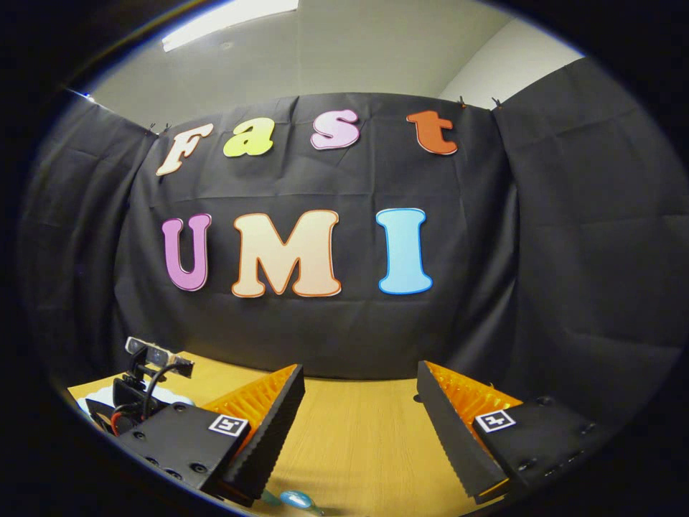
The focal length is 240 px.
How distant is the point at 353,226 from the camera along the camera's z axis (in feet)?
2.66

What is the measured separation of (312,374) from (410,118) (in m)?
1.28

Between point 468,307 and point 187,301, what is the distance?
1.11 m

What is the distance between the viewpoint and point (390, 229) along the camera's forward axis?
79.9 cm

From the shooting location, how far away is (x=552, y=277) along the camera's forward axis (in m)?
0.55

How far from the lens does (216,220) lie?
792 mm

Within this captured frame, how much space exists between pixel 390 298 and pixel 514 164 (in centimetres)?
83.1

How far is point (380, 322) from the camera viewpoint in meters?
0.77

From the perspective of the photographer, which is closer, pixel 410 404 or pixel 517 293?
pixel 410 404

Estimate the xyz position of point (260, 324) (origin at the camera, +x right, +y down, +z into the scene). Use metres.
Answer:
(-0.310, 0.270, 0.770)

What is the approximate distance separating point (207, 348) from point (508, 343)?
129.1cm

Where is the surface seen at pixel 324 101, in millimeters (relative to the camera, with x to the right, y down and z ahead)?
(-117, -857, 869)

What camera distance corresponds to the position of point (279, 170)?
83.0cm

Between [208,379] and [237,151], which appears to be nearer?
[208,379]

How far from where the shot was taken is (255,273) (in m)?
0.77

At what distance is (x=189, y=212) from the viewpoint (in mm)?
799

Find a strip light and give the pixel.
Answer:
(227, 14)

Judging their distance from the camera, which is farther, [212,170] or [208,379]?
[212,170]
